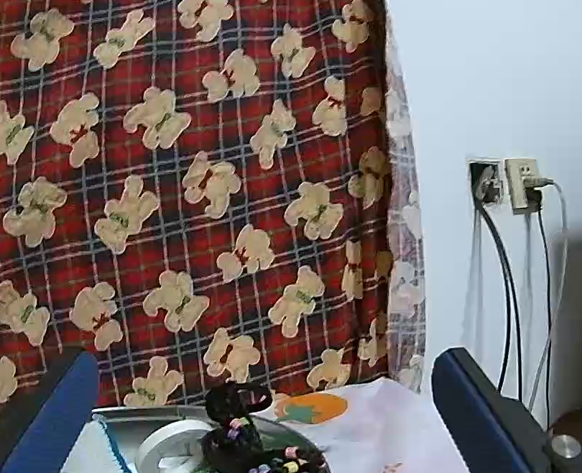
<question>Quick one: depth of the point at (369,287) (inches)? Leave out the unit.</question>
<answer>22.2</answer>
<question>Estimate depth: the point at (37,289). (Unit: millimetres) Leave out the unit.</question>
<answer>433</answer>
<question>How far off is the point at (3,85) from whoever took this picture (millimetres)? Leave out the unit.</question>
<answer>410</answer>
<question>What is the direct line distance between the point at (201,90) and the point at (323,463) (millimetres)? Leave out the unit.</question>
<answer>412</answer>
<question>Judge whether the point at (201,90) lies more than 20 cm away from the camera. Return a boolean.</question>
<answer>True</answer>
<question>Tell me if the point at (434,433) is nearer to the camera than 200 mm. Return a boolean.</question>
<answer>False</answer>
